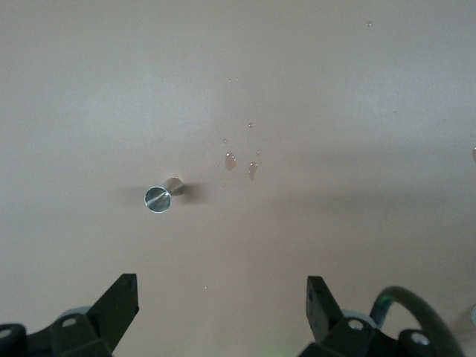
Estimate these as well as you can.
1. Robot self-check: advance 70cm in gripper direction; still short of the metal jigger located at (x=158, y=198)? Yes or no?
No.
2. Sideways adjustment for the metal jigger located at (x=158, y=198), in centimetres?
14.0 left
